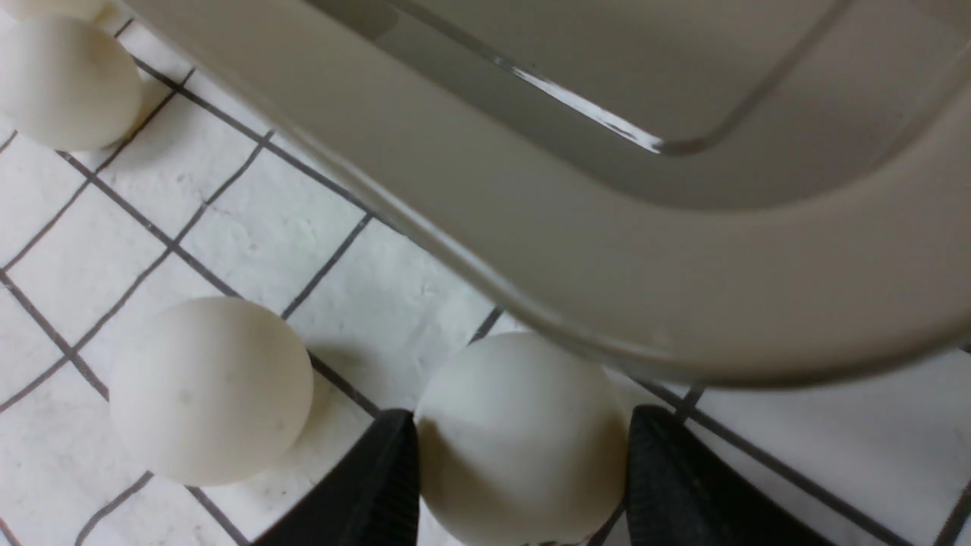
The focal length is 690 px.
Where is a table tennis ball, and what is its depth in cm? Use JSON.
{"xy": [214, 374], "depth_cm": 13.6}
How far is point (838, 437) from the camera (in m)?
0.133
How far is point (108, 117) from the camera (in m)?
0.213
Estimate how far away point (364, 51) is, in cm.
8.2
